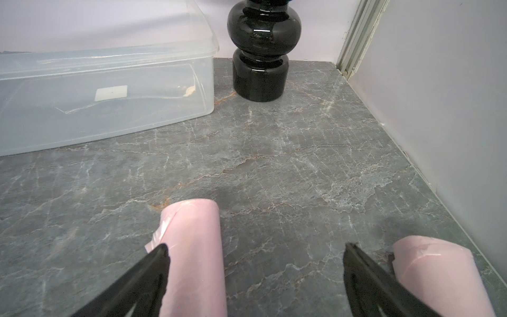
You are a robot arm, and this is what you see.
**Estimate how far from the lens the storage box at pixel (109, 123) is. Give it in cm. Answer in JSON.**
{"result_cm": 20.7}

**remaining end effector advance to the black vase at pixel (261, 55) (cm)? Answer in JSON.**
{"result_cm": 20.8}

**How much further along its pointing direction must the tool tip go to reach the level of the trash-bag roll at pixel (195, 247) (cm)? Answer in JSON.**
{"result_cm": 1.8}

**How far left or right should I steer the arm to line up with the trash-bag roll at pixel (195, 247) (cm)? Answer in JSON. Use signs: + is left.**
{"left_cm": 4.0}

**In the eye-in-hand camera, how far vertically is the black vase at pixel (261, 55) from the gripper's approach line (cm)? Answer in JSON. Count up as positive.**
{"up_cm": 9.3}

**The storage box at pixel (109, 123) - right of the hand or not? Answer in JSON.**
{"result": false}

